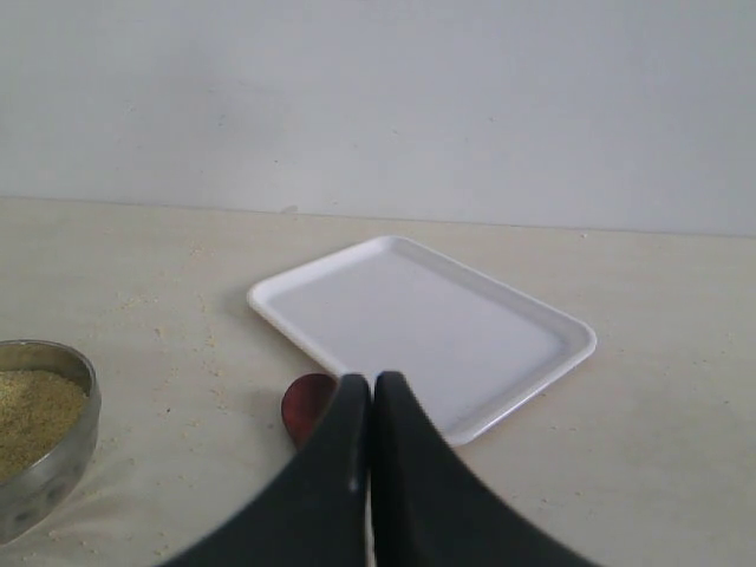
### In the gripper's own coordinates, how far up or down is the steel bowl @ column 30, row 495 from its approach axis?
14.4 centimeters down

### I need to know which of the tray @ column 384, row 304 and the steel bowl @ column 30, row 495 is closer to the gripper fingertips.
the steel bowl

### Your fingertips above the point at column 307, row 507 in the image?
yes

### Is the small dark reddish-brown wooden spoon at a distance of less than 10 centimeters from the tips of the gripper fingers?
no

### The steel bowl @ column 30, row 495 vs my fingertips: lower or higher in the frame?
lower

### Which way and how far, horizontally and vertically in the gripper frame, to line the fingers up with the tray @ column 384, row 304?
1.3 centimeters right, 15.1 centimeters down

